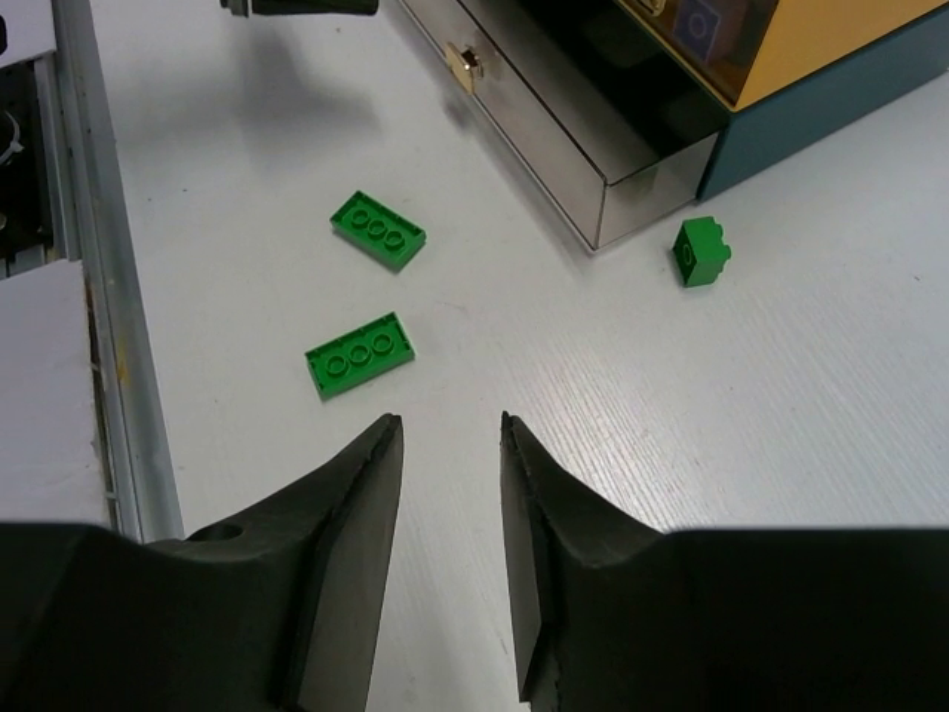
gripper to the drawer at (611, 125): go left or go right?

It's right for the drawer at (611, 125).

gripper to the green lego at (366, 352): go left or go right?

It's left for the green lego at (366, 352).

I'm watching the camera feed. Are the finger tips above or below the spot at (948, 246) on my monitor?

In the image, the finger tips are below the spot at (948, 246).

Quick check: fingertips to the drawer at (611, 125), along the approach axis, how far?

33.4 centimeters along the approach axis.

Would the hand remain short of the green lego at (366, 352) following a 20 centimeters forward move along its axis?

no

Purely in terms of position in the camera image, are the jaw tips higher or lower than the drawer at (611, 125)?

The jaw tips are lower in the camera image.

